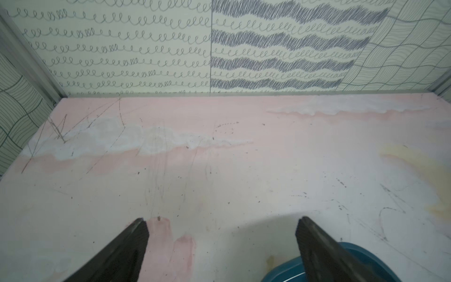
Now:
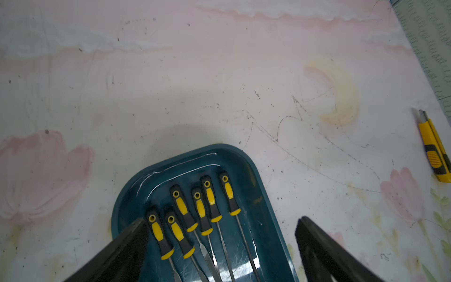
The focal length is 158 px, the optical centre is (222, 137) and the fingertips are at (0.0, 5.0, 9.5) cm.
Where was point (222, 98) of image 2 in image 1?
[307, 187]
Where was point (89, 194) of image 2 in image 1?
out of view
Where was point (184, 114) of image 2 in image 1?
[274, 203]
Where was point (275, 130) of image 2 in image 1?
[377, 224]
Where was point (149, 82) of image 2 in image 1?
[239, 171]
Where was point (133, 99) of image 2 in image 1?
[227, 187]
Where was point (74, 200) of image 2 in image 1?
out of view
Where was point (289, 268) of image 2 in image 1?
out of view
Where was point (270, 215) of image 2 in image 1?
out of view
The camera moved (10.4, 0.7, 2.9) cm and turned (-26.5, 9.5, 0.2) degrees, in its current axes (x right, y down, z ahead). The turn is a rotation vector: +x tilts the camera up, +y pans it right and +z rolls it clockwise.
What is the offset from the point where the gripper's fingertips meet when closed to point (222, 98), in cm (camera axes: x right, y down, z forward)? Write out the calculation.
Same point in image 1: (307, 187)
Lens distortion: small
With the camera's turn undone = (307, 187) rotated by (26.5, -9.5, -0.2) degrees = (273, 111)
Parallax in x = 273 − 222 = 51 px
Pixels from centre = 273 − 222 = 51 px
Depth = (focal length × move right − pixels from centre × move ahead) ÷ parallax = (158 × 10.4 − 51 × 2.9) ÷ 51 = (1643.2 − 147.9) ÷ 51 = 1495.3 ÷ 51 = 29.3 cm
Right of the camera ≈ 0.0 cm
Down from the camera ≈ -6.7 cm
Offset = (right, down, depth) − fingertips = (0.0, -6.7, 29.3) − (0.0, 5.0, 9.5) = (0.0, -11.7, 19.8) cm
Would closing now pinch that exact spot? no
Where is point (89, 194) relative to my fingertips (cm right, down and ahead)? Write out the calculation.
Same point in image 1: out of view, so can't triangulate
Depth by eye ≈ 21.0 cm
Right of the camera ≈ -17.6 cm
Down from the camera ≈ 7.1 cm
Offset = (right, down, depth) − fingertips = (-17.6, 7.1, 21.0) − (0.0, 5.0, 9.5) = (-17.6, 2.1, 11.5) cm
Would closing now pinch that exact spot? no
